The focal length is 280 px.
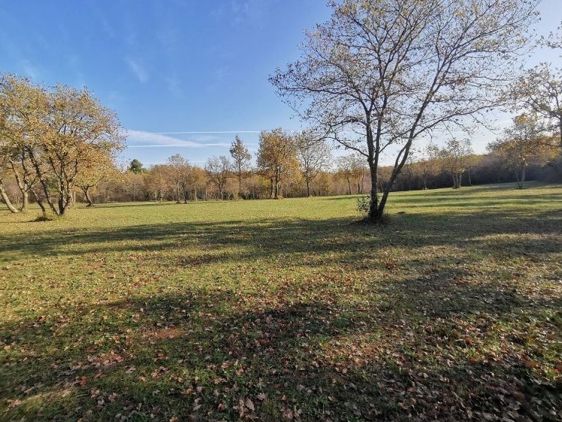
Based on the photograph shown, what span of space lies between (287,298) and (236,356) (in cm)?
264

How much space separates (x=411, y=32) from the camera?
15185 millimetres

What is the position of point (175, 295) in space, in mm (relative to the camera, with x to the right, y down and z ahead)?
(-2827, 2259, 7475)

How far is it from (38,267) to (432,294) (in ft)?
42.4

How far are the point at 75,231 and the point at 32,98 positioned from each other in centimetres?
1176

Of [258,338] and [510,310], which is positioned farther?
[510,310]

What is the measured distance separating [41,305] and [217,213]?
22512 millimetres

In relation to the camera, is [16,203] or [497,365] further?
[16,203]

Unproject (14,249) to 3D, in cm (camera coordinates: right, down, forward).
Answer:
(-1238, 177, 1286)

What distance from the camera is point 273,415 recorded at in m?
3.59

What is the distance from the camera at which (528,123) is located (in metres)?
21.4

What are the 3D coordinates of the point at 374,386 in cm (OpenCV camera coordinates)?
(134, 253, 410)

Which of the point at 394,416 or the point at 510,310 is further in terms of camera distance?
the point at 510,310

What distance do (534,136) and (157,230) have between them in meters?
28.4

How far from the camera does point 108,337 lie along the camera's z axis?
540 centimetres

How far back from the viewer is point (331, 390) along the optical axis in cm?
404

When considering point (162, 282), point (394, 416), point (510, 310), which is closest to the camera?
point (394, 416)

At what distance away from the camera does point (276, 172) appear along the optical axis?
6026 centimetres

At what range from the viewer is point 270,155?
194ft

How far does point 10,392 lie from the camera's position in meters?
3.91

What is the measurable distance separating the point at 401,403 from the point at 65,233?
20.3m

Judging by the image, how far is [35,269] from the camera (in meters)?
9.77

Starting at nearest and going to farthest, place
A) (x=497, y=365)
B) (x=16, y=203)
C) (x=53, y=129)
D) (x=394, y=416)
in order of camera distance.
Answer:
(x=394, y=416) → (x=497, y=365) → (x=53, y=129) → (x=16, y=203)
